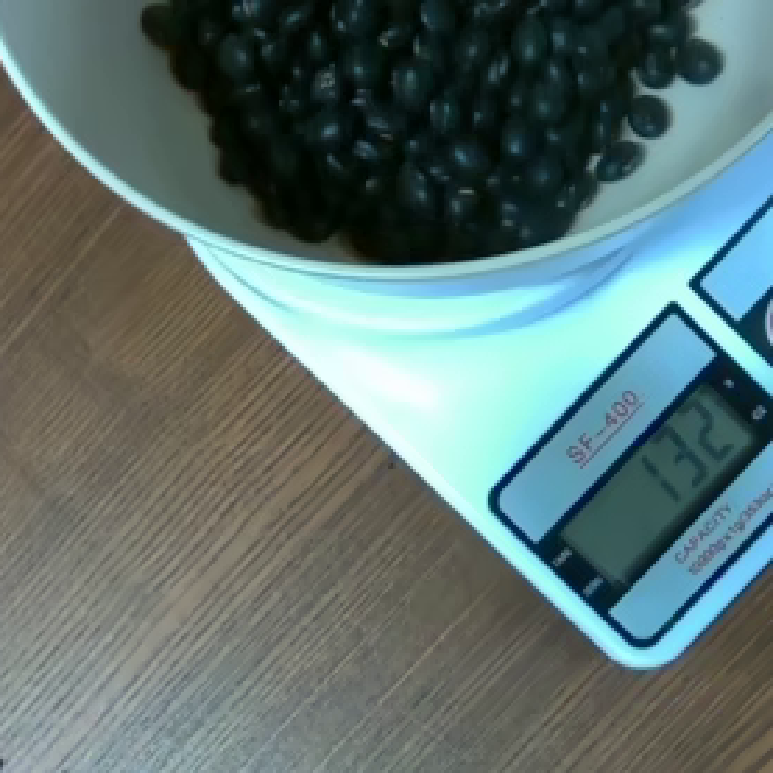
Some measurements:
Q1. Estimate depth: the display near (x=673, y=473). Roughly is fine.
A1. Somewhere near 9 in.

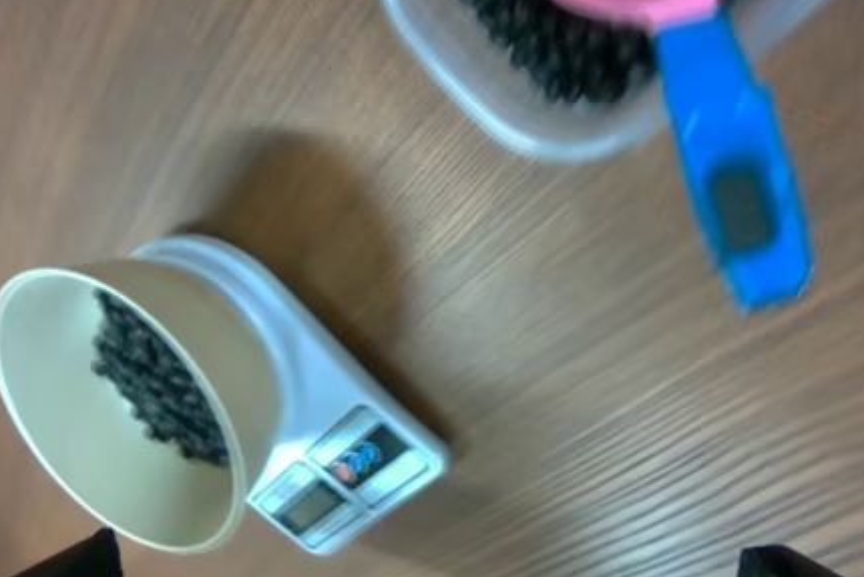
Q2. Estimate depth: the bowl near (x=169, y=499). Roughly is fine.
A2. Somewhere near 15 in.

